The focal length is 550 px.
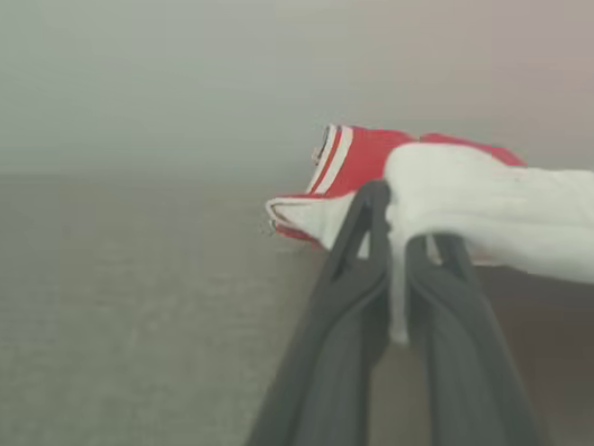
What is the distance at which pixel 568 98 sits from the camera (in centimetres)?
47.3

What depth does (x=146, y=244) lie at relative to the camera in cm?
34.4

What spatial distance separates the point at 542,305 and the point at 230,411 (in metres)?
0.164

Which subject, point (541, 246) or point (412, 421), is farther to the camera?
point (412, 421)

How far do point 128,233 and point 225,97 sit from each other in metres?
0.212

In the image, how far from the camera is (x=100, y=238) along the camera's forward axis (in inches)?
13.79

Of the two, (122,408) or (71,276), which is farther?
(71,276)

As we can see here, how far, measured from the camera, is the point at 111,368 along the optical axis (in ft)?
0.874

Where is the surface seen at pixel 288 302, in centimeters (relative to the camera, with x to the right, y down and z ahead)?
(-0.3, 4.0, 29.4)

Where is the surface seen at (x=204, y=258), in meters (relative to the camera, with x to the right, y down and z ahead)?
(-0.050, 0.019, 0.330)

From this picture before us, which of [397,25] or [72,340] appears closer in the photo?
[72,340]

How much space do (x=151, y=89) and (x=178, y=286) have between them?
0.281m

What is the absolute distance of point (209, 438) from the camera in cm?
23.4

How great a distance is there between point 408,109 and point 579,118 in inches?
6.65

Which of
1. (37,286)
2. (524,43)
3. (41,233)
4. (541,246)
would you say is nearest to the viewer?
(541,246)

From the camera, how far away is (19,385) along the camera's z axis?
0.262m

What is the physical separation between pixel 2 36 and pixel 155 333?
1.243 ft

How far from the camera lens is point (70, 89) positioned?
54.6cm

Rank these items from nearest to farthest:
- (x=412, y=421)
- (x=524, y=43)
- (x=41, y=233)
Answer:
(x=412, y=421) < (x=41, y=233) < (x=524, y=43)

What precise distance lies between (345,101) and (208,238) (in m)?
0.225

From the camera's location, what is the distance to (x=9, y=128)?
0.582 metres

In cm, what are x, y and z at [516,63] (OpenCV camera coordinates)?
(19.9, -14.5, 46.2)

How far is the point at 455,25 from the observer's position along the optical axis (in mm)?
452
